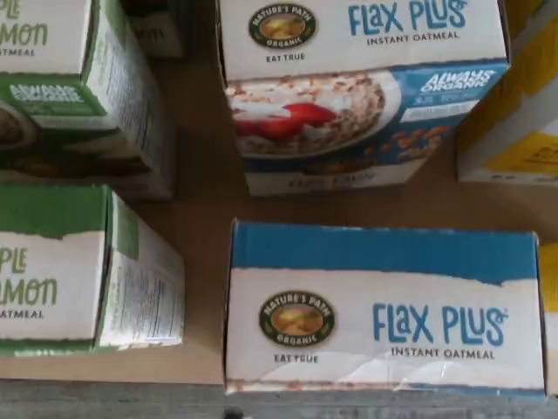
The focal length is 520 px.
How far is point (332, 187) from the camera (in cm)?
39.6
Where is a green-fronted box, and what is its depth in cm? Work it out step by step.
Pixel: (91, 281)
Opposite edges: (91, 187), (91, 350)
Size in the image = 350 - 187 = 163 px
Physical size ≈ 6.4 cm
Distance = focal length * physical size / size in the image = 520 * 6.4 / 163 = 20.4 cm
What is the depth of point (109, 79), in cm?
25.3
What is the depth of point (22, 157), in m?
0.308
